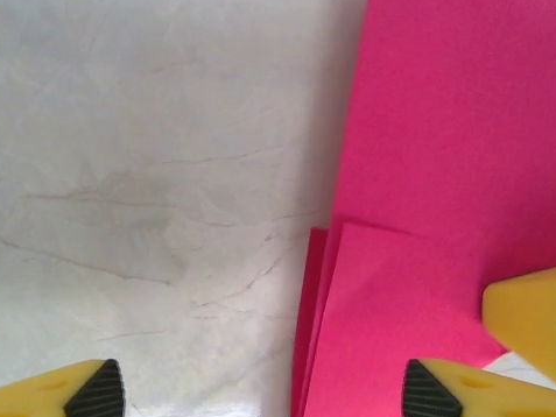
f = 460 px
the pink paper sheet located at [491, 146] L/R of the gripper: right
the pink paper sheet located at [491, 146] forward distance from tips along the gripper's axis (cm): 9.3
Wrist camera up/down from the gripper's centerline toward the pink paper sheet located at [491, 146]: up
